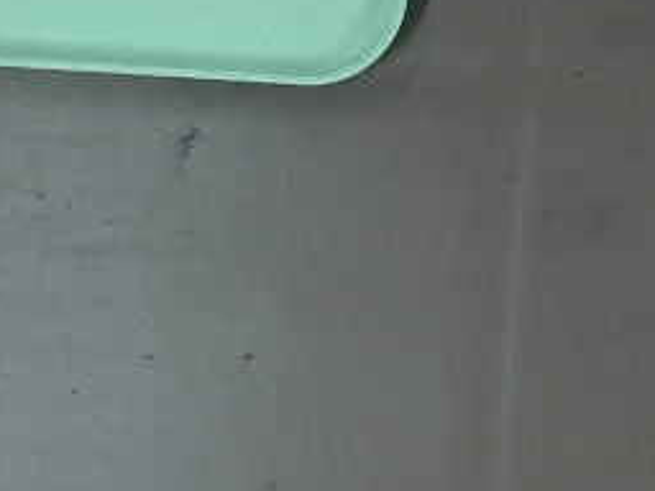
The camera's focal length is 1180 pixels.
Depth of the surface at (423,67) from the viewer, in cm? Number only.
42.8
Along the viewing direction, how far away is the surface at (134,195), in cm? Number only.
44.8
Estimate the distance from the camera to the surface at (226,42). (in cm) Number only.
43.4
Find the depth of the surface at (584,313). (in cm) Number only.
43.4
